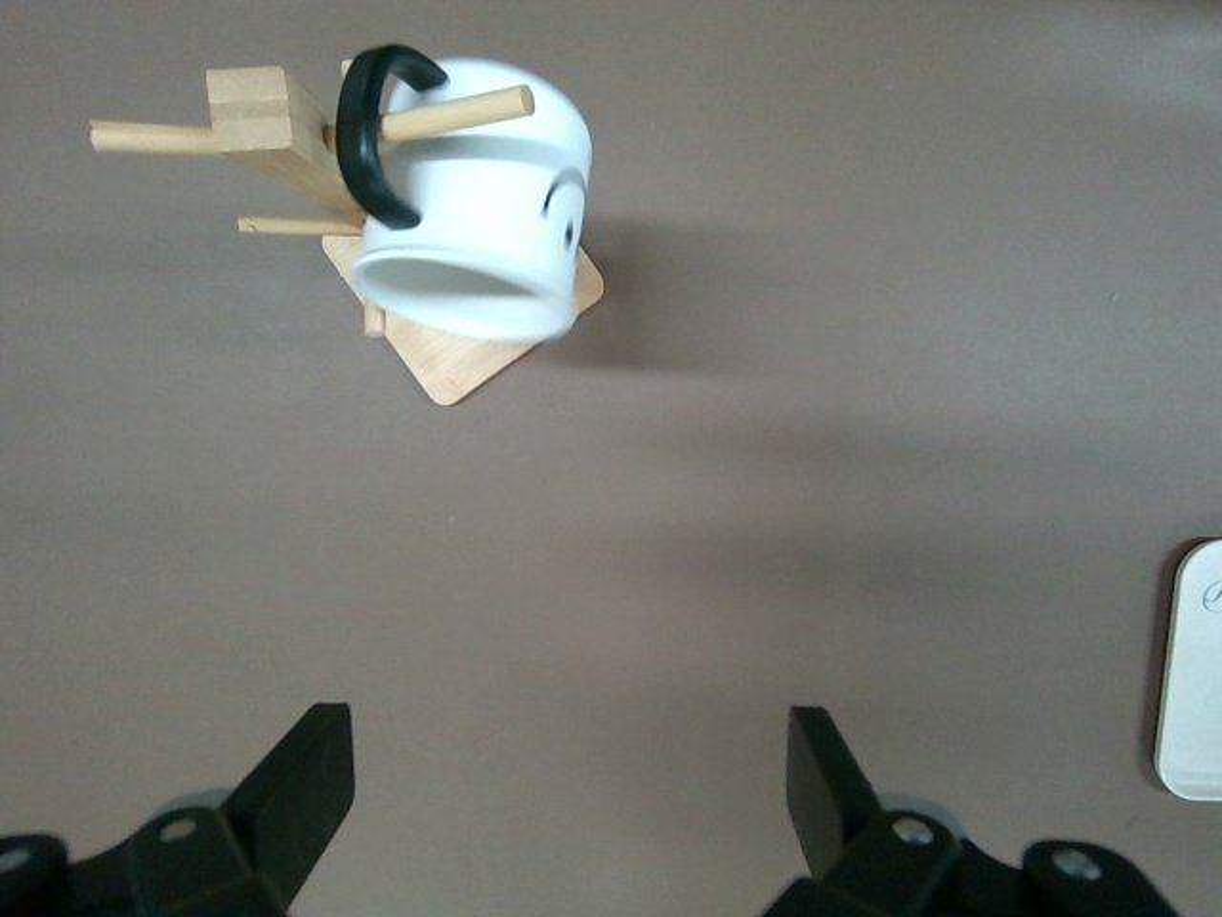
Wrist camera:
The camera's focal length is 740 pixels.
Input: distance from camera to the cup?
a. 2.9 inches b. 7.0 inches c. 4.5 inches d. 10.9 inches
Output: d. 10.9 inches
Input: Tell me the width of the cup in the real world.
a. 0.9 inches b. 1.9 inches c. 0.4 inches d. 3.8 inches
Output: d. 3.8 inches
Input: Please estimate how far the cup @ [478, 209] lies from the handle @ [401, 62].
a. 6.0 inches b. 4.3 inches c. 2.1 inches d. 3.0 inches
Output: c. 2.1 inches
